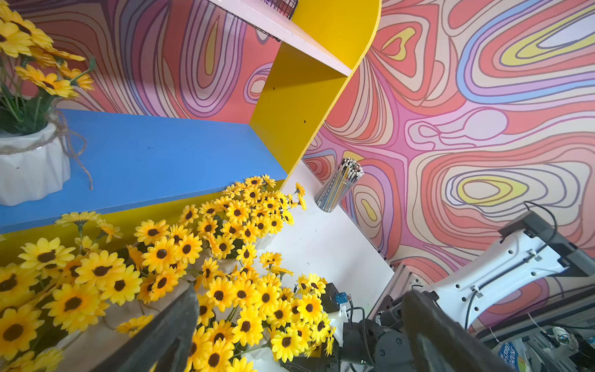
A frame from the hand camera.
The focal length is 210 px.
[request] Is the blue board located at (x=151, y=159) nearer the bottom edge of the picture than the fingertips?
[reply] no
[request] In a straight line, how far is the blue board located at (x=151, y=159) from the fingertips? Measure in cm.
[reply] approx. 36.5 centimeters
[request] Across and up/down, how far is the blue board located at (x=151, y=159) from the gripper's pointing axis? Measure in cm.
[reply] 24.7 centimeters left; 3.7 centimeters down
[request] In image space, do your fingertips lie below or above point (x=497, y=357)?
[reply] above
